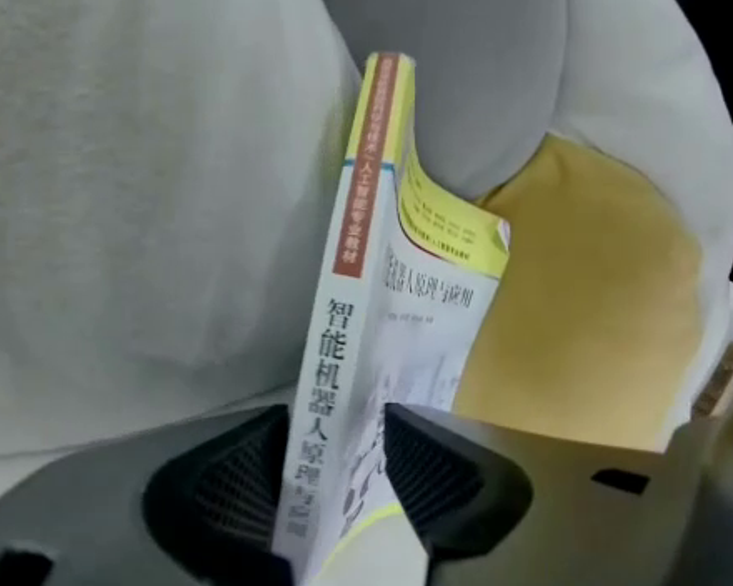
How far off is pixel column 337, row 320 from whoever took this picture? 2.8 in
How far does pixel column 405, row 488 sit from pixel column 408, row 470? 0.4 in
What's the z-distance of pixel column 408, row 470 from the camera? 3.4 in
